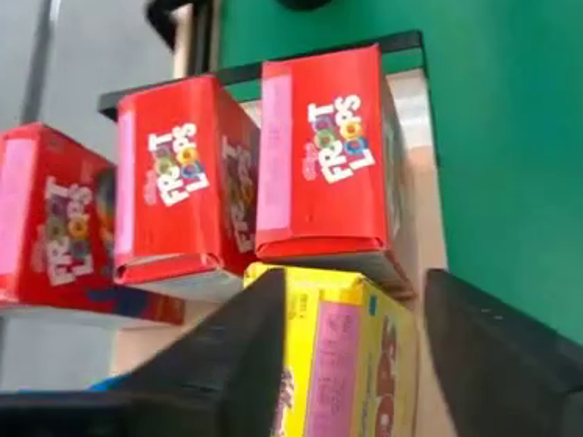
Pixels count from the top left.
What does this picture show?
It shows three small red Froot Loops boxes and a yellow box next to a green surface, with dark, blurry gripper fingers on either side of the yellow box.
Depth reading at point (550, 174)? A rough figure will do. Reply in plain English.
Close to 39 cm.
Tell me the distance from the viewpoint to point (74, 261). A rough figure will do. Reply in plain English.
Looks like 22 cm.
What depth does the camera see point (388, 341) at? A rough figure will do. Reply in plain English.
Somewhere near 18 cm.
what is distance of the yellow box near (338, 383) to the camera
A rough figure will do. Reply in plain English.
I'd say 14 cm.
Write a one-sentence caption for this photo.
A gripper reaches around a yellow box beside three red Froot Loops boxes.
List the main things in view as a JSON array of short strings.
["red Froot Loops box", "red Froot Loops box", "red Froot Loops box", "yellow box", "dark gripper fingers", "green surface"]
